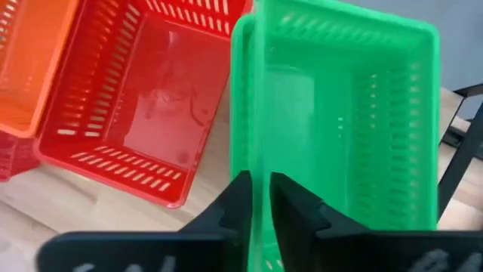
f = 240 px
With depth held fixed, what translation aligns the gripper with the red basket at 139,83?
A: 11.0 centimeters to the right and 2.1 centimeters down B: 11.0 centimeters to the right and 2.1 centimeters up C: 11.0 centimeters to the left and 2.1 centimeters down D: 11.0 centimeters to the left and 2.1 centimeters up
D: 11.0 centimeters to the left and 2.1 centimeters up
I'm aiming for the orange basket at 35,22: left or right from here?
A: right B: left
B: left
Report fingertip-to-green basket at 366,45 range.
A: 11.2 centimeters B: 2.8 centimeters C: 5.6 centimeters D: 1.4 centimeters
A: 11.2 centimeters
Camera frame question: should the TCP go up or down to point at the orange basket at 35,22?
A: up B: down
A: up
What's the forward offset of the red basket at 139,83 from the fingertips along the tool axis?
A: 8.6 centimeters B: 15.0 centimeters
B: 15.0 centimeters
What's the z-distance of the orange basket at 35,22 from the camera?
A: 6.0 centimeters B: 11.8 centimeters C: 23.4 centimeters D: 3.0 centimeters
C: 23.4 centimeters
